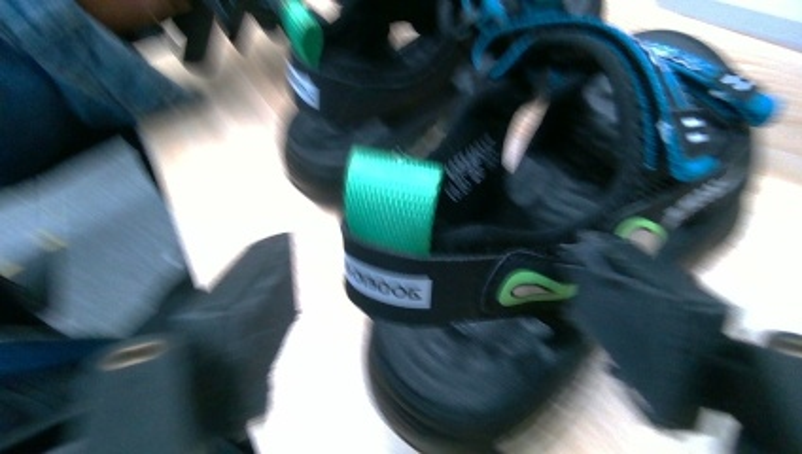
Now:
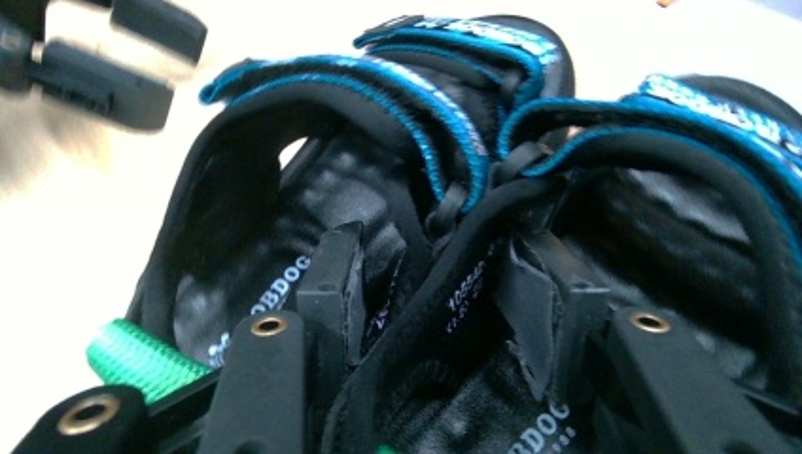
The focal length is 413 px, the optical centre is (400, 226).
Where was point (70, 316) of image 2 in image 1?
[257, 158]
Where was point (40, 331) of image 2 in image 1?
[239, 166]
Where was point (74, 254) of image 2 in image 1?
[257, 129]
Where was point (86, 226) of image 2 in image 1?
[263, 114]
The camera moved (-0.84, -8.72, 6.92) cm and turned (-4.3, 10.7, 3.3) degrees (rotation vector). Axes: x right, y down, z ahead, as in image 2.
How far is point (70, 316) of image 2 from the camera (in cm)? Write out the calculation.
Match in image 1: (257, 158)
Lens distortion: small
With the camera's turn undone = (257, 158) rotated by (4.3, -10.7, -3.3) degrees = (155, 130)
Disparity in y = 130 - 316 = -186 px
Pixels from centre = 130 - 226 = -96 px
Depth = (focal length × move down - pixels from centre × move ahead) / disparity = (413 × (-8.72) - (-96) × 6.92) / (-186) = (-3601.36 - (-664.32)) / (-186) = -2937.04 / (-186) = 15.8 cm
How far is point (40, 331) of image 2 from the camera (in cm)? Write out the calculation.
Match in image 1: (239, 166)
Lens distortion: small
With the camera's turn undone = (239, 166) rotated by (4.3, -10.7, -3.3) degrees = (134, 139)
Disparity in y = 139 - 331 = -192 px
Pixels from centre = 139 - 226 = -87 px
Depth = (focal length × move down - pixels from centre × move ahead) / disparity = (413 × (-8.72) - (-87) × 6.92) / (-192) = (-3601.36 - (-602.04)) / (-192) = -2999.32 / (-192) = 15.6 cm
